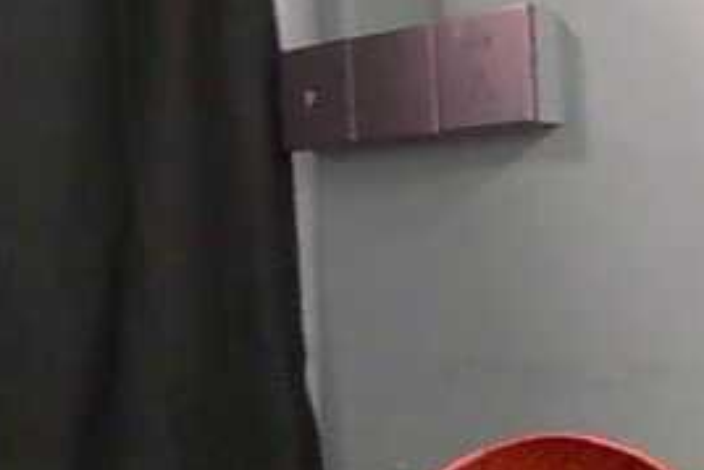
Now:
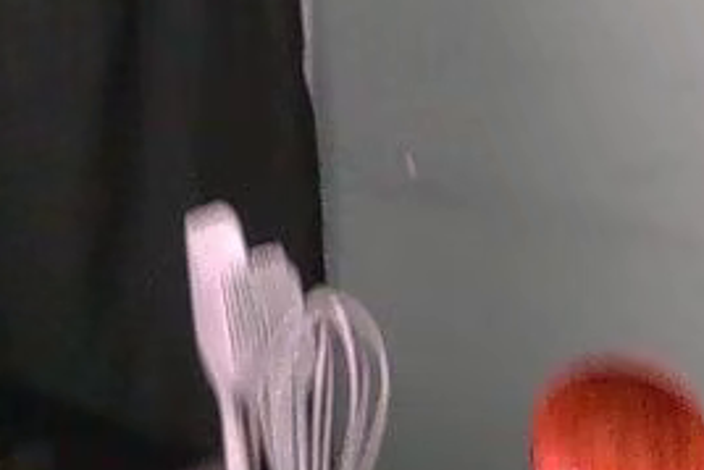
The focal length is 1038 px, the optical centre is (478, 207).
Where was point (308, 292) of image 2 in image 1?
out of view
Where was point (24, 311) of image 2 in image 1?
out of view
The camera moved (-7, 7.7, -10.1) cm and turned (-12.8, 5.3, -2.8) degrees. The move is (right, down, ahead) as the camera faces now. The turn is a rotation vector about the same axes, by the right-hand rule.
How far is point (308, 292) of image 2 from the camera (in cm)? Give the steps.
Match in image 1: out of view, so can't triangulate
Depth ≈ 104.3 cm
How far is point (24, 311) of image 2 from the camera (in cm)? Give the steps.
Match in image 1: out of view, so can't triangulate
Depth ≈ 92.0 cm
